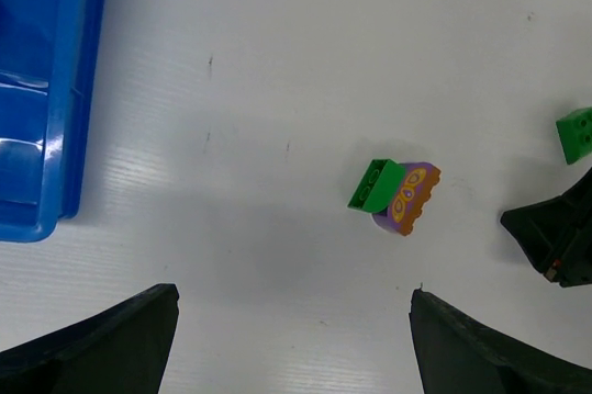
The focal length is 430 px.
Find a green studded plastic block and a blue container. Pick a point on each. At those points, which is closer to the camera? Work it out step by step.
Green studded plastic block: pixel (580, 132), depth ≈ 41.5 cm
Blue container: pixel (24, 68), depth ≈ 28.8 cm
Comparison: 28.8 < 41.5
Closer to the camera: blue container
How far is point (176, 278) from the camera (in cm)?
34.5
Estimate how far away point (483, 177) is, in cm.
41.2
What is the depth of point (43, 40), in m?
0.288
